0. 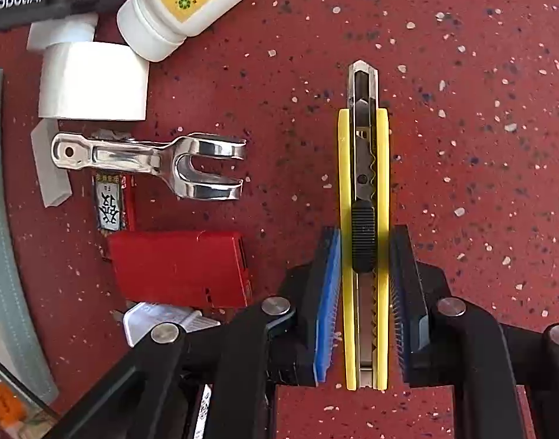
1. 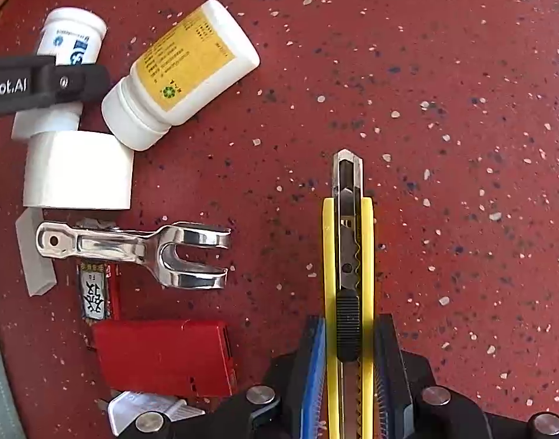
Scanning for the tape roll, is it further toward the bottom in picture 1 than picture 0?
yes

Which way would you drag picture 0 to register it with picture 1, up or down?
down

